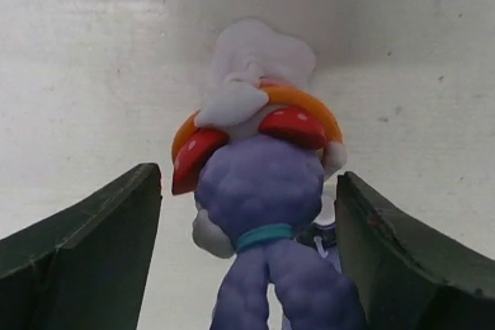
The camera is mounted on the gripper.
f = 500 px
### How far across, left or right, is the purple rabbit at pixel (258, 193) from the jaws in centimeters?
Right by 0.4 centimetres

